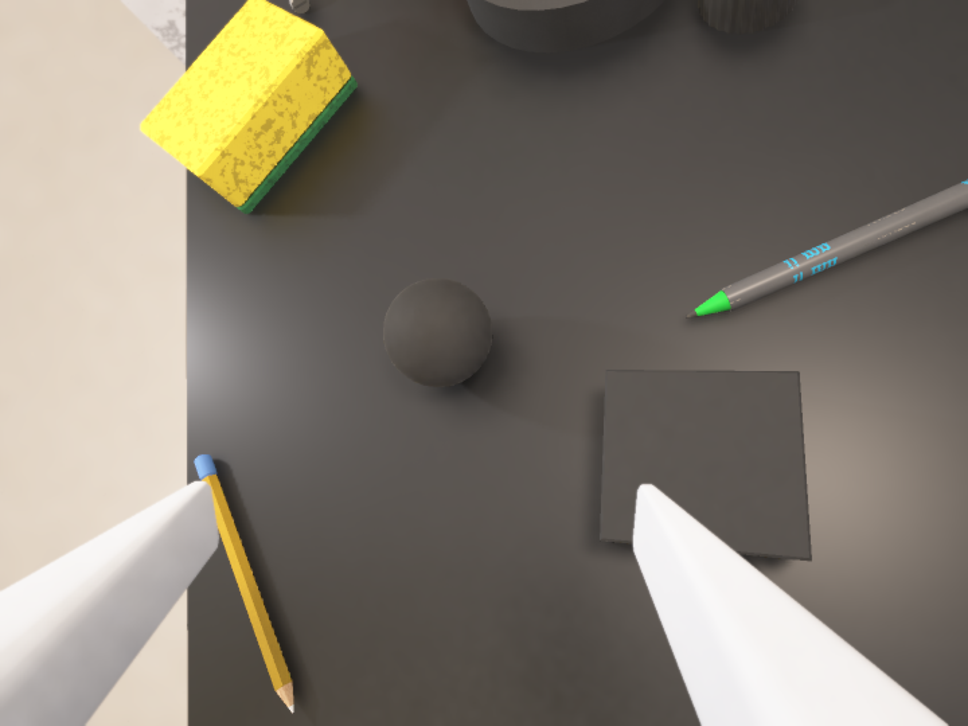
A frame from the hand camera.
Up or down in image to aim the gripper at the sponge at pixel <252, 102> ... up
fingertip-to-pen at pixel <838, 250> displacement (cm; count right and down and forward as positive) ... (13, -3, 12)
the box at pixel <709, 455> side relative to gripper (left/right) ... right
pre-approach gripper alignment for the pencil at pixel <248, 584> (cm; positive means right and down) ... (-9, 10)
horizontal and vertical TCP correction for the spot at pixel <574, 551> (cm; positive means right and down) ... (4, 7)
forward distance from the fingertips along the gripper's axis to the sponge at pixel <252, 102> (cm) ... 21
